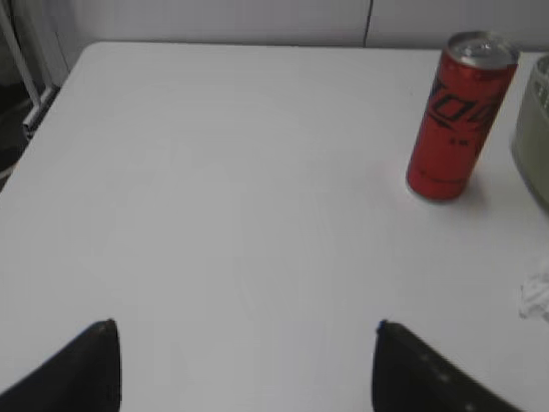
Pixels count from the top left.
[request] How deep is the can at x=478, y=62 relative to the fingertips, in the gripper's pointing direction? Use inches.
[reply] 12.4 inches
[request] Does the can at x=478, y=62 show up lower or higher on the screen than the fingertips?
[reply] higher
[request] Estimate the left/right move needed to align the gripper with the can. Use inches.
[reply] right by 7.5 inches
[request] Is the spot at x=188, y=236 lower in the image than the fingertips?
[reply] no
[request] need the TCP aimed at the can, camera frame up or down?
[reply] up
